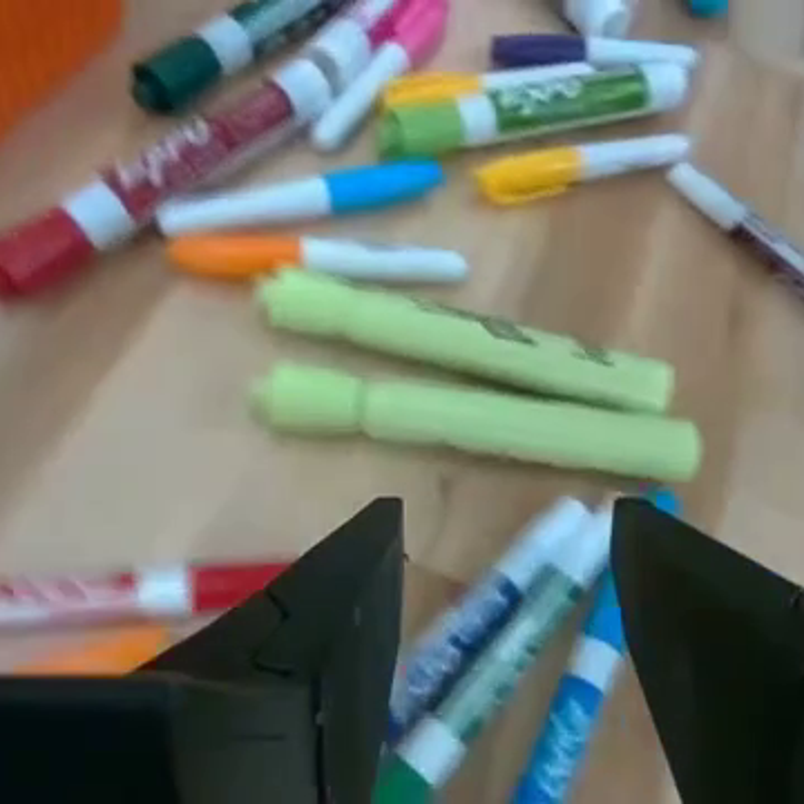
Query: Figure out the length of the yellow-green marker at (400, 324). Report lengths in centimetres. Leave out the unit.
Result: 11.9
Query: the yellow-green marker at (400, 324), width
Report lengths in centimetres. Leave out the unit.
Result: 1.6
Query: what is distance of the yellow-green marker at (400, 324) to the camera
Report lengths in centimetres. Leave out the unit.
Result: 20.1
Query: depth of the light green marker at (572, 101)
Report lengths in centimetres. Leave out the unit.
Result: 25.4
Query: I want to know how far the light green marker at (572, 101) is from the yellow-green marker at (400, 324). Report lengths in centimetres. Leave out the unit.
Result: 11.5
